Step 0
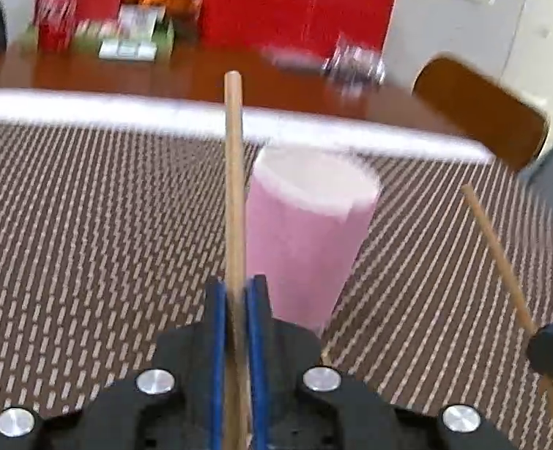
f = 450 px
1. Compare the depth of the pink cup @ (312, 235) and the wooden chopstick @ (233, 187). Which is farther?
pink cup
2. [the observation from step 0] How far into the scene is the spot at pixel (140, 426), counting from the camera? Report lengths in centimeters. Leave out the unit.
6.9
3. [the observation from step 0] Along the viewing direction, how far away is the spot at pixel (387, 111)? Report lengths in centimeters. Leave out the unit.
77.1
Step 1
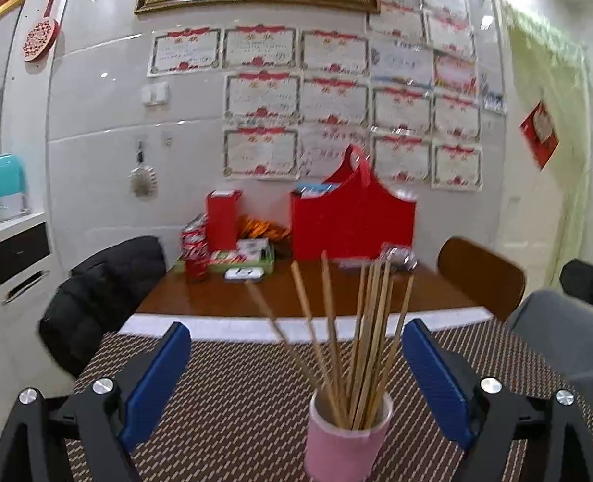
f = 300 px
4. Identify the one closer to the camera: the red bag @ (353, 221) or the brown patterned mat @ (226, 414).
brown patterned mat
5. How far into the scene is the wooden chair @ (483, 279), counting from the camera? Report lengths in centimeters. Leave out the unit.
82.1
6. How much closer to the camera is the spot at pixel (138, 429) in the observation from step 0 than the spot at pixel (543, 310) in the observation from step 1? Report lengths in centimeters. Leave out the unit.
44.0
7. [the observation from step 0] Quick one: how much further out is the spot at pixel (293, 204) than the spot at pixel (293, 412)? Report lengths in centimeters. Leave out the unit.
16.8
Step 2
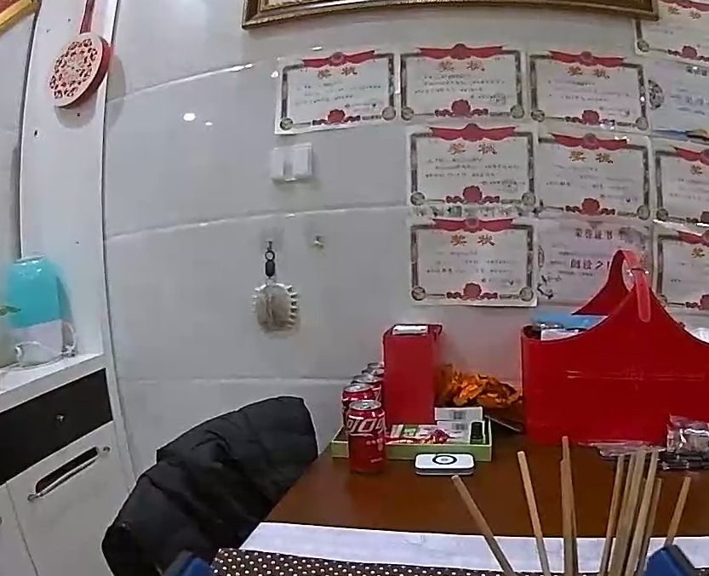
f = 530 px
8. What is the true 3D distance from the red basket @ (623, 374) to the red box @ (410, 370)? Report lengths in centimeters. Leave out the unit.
41.2
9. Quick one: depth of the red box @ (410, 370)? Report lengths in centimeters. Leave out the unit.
102.0
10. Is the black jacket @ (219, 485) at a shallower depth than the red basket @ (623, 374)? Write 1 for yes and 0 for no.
1
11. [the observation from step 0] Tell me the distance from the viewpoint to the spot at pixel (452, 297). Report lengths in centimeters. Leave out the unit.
37.9
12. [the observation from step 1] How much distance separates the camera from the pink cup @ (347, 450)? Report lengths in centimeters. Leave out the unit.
21.7
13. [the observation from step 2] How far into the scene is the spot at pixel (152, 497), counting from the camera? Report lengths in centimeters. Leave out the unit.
64.1
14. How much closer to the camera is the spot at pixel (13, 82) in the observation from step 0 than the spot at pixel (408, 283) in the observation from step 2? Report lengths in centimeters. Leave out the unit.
61.8
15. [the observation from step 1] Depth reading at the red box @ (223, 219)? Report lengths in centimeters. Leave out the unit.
93.4
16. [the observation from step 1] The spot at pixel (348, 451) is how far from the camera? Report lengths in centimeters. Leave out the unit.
21.8
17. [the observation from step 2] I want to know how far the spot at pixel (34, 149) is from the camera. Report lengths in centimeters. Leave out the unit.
135.8
